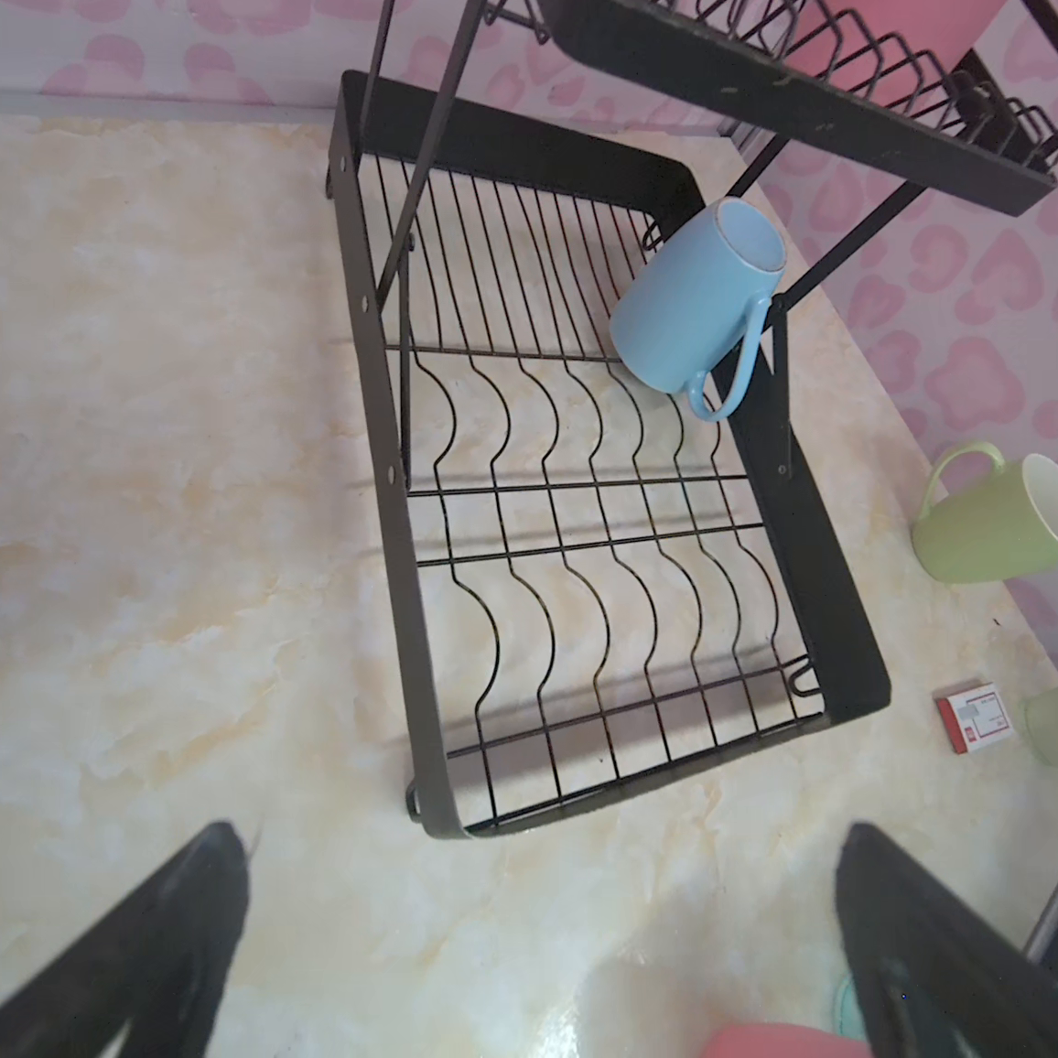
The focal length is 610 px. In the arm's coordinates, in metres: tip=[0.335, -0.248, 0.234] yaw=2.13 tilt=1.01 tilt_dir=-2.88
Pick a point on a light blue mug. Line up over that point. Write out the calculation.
Light blue mug: pixel (696, 305)
Going straight down, the gripper lands at: (326, 850)
Error right in the picture ≈ 0.171 m
Error up in the picture ≈ 0.288 m
Picture right, in the arm's axes = (cos(yaw), sin(yaw)) = (cos(2.13), sin(2.13)) = (-0.531, 0.848)
Picture up, in the arm's axes = (-sin(yaw), cos(yaw)) = (-0.848, -0.531)
Move = error right * picture right + error up * picture up = 0.171 * (-0.531, 0.848) + 0.288 * (-0.848, -0.531) = (-0.335, -0.008) m
Goal = tip + move = (0.335, -0.248) + (-0.335, -0.008) = (0.000, -0.256) m
Distance to move = sqrt((-0.335)^2 + (-0.008)^2) = 0.335 m
Lined up to begin with (within 0.02 m)? 0.335 >= 0.02, so no
